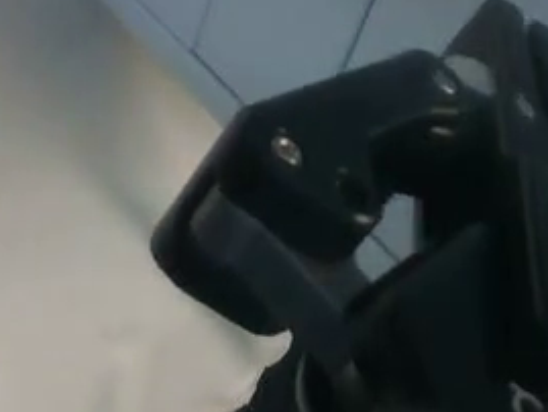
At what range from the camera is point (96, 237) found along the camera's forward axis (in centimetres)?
76.7

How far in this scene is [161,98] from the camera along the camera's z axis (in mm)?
704

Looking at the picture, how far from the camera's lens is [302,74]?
19.30 inches

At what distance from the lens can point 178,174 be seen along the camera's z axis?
0.768m

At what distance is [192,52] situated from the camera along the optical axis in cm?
53.8

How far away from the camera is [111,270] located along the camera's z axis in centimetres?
80.4

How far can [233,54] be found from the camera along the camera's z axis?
20.40 inches

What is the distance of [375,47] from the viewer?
455mm

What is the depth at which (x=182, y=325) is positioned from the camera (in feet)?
3.008
